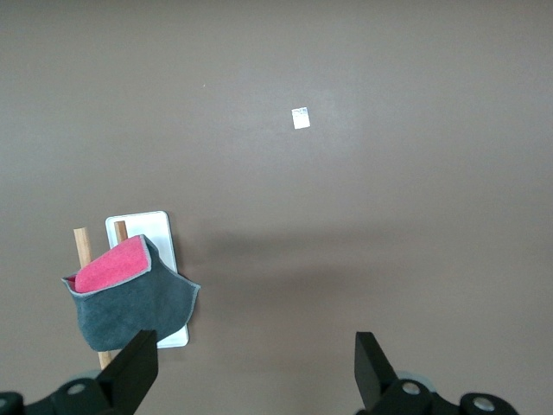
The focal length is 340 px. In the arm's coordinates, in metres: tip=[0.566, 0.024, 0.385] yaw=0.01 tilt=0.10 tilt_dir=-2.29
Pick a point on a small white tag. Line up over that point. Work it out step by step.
Small white tag: pixel (301, 118)
Spot straight below the gripper: (288, 211)
Error right in the image ≈ 0.021 m
Error up in the image ≈ 0.147 m
Image right, in the arm's axes = (cos(yaw), sin(yaw)) = (cos(0.01), sin(0.01)) = (1.000, 0.010)
Image up, in the arm's axes = (-sin(yaw), cos(yaw)) = (-0.010, 1.000)
Move = error right × image right + error up × image up = 0.021 × (1.000, 0.010) + 0.147 × (-0.010, 1.000) = (0.020, 0.147) m
Target = tip + move = (0.566, 0.024) + (0.020, 0.147) = (0.586, 0.171) m
Length of the move = √(0.020² + 0.147²) = 0.148 m
Lined up already (within 0.02 m)? 0.148 ≥ 0.02, so no
